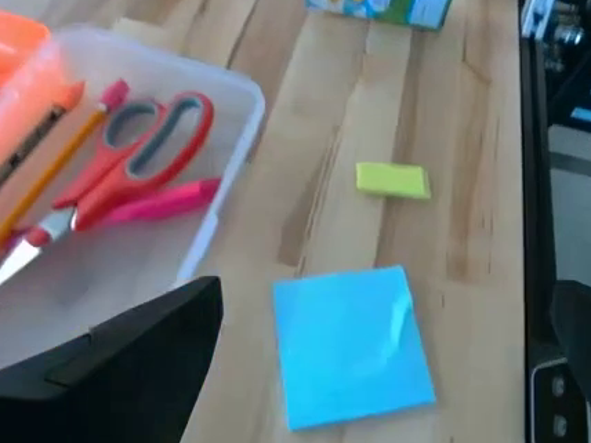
Question: Where in the image do you see the red-handled scissors, and how far from the camera (in metres)? Not visible? Then just say "not visible".
Answer: <119, 145>, 0.28 m

Question: Could you figure out which of the pink pen at <155, 207> and the point at <174, 425> is farther away? Use a full sentence. Not visible? Then just say "not visible".
Answer: Of the pink pen at <155, 207> and the point at <174, 425>, the more distant from the viewpoint is the pink pen at <155, 207>.

Question: Can you estimate how far the point at <111, 439> is from the point at <174, 4>? Round it. Use a full sentence.
Answer: The Euclidean distance from the point at <174, 4> to the point at <111, 439> measures 0.37 m.

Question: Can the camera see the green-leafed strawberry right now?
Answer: No.

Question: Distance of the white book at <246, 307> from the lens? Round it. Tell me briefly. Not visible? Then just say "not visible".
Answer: not visible

Question: Looking at this photo, is the notepad at <352, 347> or the point at <570, 166> farther from where the picture was taken? Use a full sentence. Not visible? Then just say "not visible".
Answer: Looking at the notepad at <352, 347> and the point at <570, 166>, the one further back is the point at <570, 166>.

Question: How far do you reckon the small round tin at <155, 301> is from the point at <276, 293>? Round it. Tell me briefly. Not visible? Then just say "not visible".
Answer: not visible

